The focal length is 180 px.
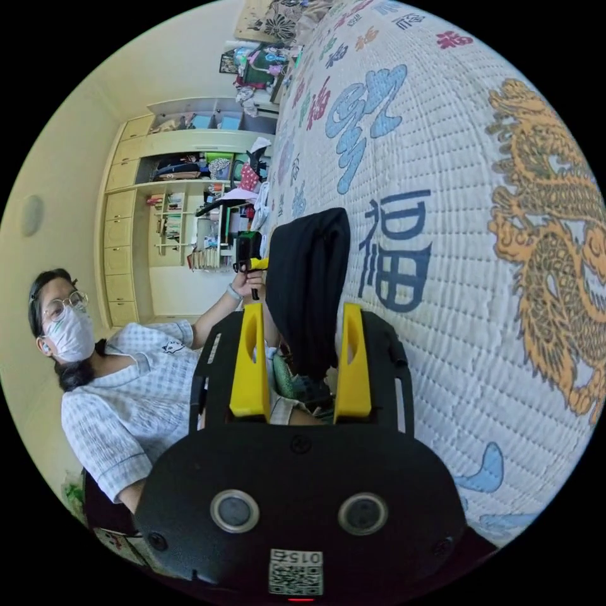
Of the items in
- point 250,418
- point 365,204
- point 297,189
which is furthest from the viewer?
point 297,189

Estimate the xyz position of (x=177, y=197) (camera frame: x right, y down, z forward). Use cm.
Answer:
(-196.5, -172.1, 198.2)

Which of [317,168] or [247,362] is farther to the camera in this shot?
[317,168]

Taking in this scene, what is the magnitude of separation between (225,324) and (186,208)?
3160 mm

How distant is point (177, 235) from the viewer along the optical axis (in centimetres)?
221.9

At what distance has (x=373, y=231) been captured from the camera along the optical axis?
12.6 cm

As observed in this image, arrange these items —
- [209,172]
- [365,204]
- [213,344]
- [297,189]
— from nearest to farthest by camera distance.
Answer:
[213,344], [365,204], [297,189], [209,172]

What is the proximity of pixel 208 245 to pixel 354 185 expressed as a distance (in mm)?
2740

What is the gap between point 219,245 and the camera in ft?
7.151

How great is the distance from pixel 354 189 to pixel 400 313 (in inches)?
4.88

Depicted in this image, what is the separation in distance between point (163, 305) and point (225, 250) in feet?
5.182

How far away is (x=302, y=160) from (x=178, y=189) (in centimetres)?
280.4

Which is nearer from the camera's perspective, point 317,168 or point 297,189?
point 317,168

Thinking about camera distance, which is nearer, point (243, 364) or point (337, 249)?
point (243, 364)

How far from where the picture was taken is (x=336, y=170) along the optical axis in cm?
16.4

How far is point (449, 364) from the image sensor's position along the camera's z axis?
6.9cm

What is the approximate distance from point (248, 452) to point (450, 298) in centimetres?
10.7

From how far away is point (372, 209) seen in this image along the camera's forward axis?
0.124 metres

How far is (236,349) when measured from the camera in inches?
3.26

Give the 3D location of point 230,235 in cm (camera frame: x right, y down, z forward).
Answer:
(-107.3, -107.5, 231.7)

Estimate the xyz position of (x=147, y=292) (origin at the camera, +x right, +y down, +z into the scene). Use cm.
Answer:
(-263.8, -27.6, 227.0)

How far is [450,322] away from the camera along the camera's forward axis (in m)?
0.071

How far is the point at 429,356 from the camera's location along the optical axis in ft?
0.268
